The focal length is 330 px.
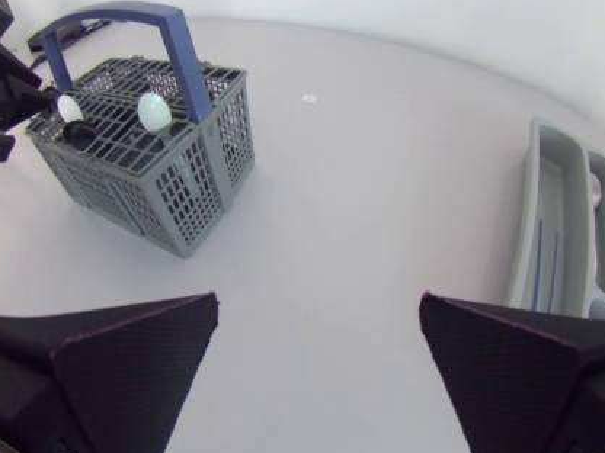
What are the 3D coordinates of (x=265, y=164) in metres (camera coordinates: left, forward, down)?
(0.043, 0.372, -0.070)

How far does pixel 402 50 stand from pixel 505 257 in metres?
0.449

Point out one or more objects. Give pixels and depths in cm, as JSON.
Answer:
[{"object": "basket", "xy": [162, 190], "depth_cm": 23.7}]

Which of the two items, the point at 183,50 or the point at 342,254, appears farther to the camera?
the point at 342,254

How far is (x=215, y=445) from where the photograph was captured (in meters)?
0.210

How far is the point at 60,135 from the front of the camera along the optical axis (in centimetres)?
24.4

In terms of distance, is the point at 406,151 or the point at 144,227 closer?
the point at 144,227

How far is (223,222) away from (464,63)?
0.541 metres

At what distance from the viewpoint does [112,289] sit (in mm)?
285

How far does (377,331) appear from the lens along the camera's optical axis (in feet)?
0.858

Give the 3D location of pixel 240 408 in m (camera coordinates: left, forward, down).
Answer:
(0.050, 0.228, 0.143)

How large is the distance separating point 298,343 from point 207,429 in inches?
4.15

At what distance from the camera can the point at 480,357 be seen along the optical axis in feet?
0.212

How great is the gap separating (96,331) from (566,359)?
0.270 feet

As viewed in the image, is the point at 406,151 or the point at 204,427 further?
the point at 406,151

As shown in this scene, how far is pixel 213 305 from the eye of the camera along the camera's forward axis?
0.101 m

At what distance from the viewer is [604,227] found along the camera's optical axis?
29.1 centimetres

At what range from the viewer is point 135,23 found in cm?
71.0
